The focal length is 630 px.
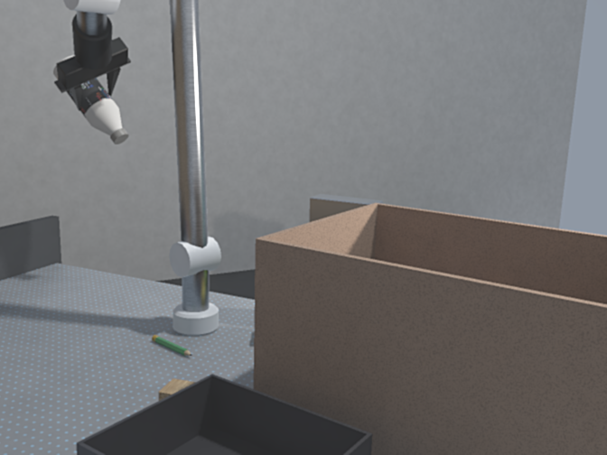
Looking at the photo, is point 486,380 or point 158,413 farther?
point 158,413

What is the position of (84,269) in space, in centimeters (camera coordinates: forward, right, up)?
(133.3, -45.8, -8.8)

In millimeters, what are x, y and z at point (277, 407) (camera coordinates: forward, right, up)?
(672, -27, -191)

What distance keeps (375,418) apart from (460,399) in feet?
0.337

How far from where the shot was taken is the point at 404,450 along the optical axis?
2.172 ft

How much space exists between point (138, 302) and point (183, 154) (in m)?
0.328

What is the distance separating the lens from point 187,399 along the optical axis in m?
0.693

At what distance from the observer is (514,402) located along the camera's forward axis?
58.7 centimetres

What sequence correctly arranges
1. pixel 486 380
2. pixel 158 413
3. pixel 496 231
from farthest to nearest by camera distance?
1. pixel 496 231
2. pixel 158 413
3. pixel 486 380

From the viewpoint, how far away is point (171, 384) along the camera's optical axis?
76.4cm

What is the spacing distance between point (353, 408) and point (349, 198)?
220.0 cm

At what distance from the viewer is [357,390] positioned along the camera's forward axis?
68.2 centimetres

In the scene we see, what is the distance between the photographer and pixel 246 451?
688mm

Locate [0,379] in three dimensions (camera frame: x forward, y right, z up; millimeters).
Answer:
(843, -400, -201)

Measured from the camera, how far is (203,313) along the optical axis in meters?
1.003

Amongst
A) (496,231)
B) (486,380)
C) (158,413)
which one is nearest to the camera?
(486,380)

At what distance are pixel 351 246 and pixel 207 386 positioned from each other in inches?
11.91

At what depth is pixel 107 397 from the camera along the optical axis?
0.803 metres

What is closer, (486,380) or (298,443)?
(486,380)

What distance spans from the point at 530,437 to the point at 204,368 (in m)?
0.465

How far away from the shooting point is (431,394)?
633mm

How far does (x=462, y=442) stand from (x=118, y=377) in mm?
468
